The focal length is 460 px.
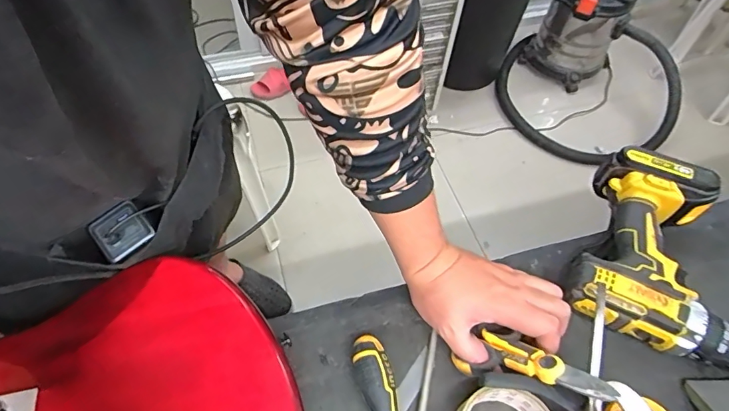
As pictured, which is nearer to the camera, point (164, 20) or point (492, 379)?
point (164, 20)

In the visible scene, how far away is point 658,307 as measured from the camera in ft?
1.506

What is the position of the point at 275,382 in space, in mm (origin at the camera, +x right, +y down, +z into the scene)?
(-76, 149, 378)

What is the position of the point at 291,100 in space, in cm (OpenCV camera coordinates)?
(-27.9, -39.1, 168.4)

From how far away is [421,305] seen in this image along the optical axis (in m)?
0.466

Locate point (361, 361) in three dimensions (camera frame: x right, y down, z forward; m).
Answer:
(-0.005, 0.146, 0.427)

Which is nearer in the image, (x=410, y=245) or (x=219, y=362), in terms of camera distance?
(x=219, y=362)

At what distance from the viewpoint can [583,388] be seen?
0.387 m

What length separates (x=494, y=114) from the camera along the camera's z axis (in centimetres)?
179.7

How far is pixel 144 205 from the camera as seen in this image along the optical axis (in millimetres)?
439

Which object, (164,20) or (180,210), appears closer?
(164,20)

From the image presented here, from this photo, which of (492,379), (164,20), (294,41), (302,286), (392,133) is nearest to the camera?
(164,20)

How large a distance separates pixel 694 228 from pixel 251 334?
1.769 feet

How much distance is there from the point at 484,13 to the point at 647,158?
4.375 feet

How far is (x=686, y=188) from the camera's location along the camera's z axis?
53.0 cm

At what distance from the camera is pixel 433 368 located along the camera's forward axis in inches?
17.97

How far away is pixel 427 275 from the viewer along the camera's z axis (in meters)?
0.463

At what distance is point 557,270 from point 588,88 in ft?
5.240

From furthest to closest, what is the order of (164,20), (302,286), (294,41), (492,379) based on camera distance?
(302,286), (492,379), (294,41), (164,20)

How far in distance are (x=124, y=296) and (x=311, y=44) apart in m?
0.326

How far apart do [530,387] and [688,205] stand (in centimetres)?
30.0

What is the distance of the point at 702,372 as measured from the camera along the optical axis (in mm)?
475

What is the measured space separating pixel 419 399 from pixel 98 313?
12.82 inches
